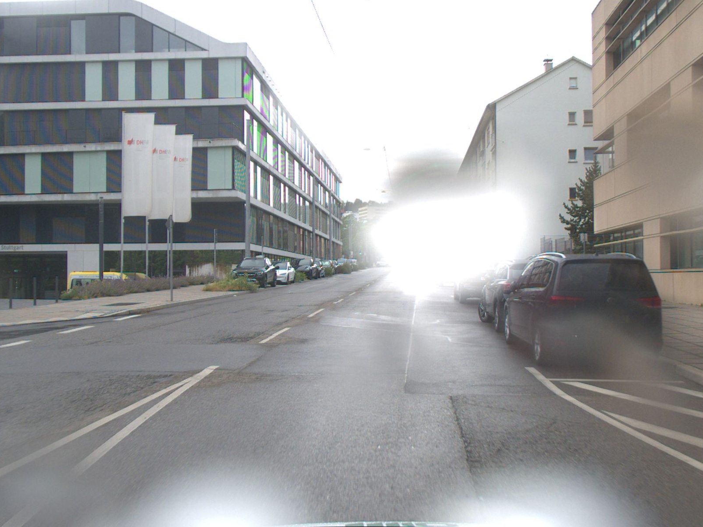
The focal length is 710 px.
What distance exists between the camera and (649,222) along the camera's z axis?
84.2 feet

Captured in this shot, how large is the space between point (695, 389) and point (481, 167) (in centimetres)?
5802

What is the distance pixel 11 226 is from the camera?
5697 cm

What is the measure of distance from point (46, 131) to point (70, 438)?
2236 inches

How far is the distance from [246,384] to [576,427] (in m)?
4.16

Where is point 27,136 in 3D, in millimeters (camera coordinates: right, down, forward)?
(-26045, -9733, 57574)

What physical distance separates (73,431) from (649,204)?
2354 cm

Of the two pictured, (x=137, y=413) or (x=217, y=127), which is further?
(x=217, y=127)

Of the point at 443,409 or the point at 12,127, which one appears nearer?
the point at 443,409

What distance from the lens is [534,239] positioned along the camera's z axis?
5367 cm

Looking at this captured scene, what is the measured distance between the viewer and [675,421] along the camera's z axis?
267 inches

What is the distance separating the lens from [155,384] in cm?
925

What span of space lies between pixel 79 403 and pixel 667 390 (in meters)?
6.93

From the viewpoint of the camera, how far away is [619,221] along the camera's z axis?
2937 cm

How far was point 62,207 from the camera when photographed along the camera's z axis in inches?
2242

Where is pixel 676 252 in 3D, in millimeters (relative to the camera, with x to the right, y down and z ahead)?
(11260, -356, 24332)

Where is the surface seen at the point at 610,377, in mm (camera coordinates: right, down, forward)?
(3514, 1471, 9591)

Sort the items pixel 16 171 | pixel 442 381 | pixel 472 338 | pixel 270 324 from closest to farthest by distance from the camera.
1. pixel 442 381
2. pixel 472 338
3. pixel 270 324
4. pixel 16 171

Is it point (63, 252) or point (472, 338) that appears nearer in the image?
point (472, 338)

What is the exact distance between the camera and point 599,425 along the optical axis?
6744 millimetres

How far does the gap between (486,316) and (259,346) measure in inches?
289

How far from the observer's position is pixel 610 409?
24.1 ft

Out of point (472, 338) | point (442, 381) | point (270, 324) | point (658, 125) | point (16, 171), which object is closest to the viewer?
point (442, 381)
